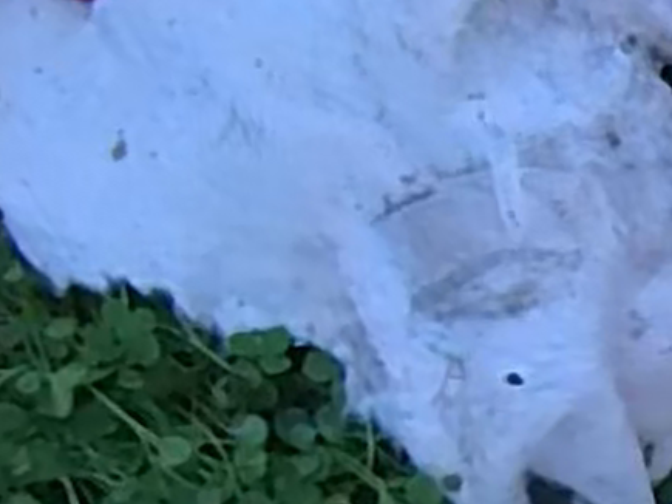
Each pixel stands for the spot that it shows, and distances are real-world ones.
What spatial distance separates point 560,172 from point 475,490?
0.510ft

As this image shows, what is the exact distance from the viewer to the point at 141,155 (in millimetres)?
640

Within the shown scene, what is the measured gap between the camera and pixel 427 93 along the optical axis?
0.58 meters

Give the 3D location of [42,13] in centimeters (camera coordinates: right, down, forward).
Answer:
(-16.1, -13.3, 70.4)

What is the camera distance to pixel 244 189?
2.057 ft

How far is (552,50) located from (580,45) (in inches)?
0.52

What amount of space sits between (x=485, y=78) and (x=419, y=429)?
0.17 metres

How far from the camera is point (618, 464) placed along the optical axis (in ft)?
1.89

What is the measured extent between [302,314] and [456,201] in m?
0.11

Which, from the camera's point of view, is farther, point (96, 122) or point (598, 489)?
point (96, 122)

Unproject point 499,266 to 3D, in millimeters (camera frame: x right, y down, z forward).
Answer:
(74, 7, 558)

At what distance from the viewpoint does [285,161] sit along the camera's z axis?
2.032 feet

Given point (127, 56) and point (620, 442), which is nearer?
point (620, 442)

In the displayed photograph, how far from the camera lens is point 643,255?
56.6cm

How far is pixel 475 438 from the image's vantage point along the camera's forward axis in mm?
585

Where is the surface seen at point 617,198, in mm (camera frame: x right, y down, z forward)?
(129, -24, 558)

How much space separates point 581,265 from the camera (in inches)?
21.44

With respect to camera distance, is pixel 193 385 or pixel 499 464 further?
pixel 193 385

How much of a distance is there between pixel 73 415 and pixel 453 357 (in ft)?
0.68

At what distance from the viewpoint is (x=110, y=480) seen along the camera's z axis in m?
0.67

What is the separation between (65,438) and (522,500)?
0.805 feet
